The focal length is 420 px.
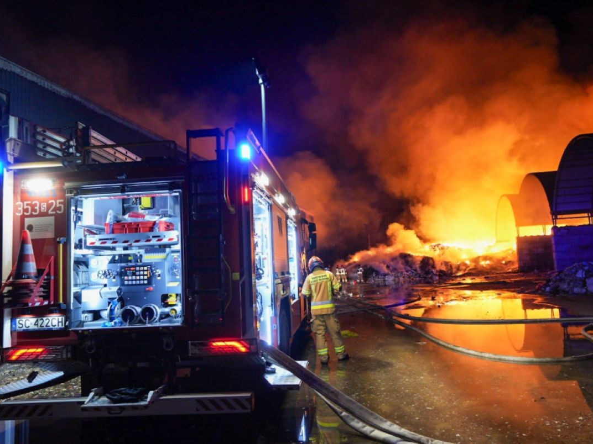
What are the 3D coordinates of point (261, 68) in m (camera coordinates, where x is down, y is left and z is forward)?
(-4.09, 0.92, 11.15)

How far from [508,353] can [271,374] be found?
4549 millimetres

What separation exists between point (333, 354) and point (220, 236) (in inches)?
181

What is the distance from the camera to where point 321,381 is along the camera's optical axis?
4.20 metres

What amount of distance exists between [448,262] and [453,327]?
69.0 feet

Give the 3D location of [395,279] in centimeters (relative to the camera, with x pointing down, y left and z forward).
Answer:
(344, -597, 2509)

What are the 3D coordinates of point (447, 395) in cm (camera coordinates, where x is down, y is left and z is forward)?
(206, -179, 493)

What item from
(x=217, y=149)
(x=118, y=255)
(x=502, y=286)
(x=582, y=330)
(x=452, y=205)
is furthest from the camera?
(x=452, y=205)

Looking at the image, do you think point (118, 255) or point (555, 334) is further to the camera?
point (555, 334)

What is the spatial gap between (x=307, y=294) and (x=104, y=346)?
11.4 ft

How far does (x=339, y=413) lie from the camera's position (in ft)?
14.2

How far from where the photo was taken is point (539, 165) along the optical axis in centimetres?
3002

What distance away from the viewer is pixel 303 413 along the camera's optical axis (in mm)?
4671

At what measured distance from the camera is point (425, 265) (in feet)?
91.8

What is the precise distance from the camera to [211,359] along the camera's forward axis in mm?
3980

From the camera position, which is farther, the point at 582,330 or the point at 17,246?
the point at 582,330

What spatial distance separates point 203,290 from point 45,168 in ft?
6.84

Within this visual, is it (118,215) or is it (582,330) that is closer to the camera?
(118,215)

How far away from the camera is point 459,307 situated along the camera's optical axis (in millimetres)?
12470

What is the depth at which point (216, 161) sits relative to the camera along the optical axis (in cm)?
403

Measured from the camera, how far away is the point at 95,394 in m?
3.85

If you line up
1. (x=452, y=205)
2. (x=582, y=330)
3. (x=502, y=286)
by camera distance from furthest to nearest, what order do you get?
(x=452, y=205) → (x=502, y=286) → (x=582, y=330)

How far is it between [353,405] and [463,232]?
104 feet
